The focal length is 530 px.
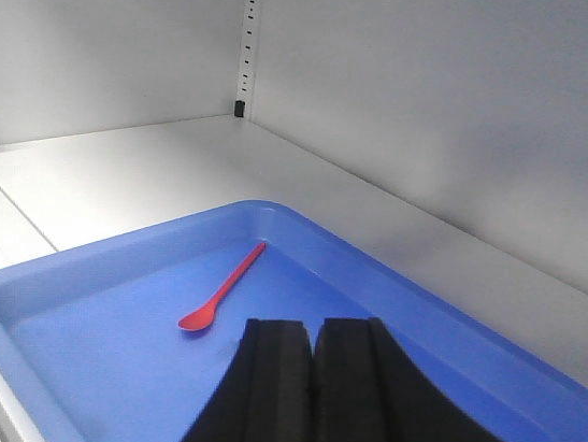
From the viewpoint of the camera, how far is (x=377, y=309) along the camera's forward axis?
414 mm

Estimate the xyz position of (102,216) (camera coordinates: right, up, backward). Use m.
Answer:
(-0.174, 0.004, -0.493)

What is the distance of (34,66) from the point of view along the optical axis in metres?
0.57

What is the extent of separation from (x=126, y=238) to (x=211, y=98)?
398mm

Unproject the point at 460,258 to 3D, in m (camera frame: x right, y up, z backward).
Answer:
(0.165, -0.037, -0.523)

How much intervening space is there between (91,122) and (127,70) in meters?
0.07

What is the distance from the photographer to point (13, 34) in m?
0.55

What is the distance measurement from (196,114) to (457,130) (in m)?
0.37

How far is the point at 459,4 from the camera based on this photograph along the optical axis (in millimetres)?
517

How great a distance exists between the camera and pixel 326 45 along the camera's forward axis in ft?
2.11

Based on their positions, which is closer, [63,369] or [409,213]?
[63,369]

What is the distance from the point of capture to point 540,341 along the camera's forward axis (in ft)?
1.39

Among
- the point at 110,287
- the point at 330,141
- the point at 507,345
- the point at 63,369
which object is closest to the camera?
the point at 63,369

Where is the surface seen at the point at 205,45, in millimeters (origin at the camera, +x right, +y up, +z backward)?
(-116, 232, -707)

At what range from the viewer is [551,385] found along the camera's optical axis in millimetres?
333

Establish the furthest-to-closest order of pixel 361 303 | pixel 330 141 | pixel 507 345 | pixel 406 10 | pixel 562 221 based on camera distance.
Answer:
pixel 330 141 > pixel 406 10 > pixel 562 221 > pixel 361 303 > pixel 507 345

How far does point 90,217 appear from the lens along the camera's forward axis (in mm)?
488

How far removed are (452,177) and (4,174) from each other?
455mm

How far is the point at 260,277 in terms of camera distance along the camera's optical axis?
0.43 metres

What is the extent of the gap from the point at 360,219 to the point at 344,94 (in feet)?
0.57

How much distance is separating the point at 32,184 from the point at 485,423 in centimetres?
44.8

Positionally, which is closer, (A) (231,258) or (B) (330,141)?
(A) (231,258)

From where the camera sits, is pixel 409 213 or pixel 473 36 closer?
pixel 473 36
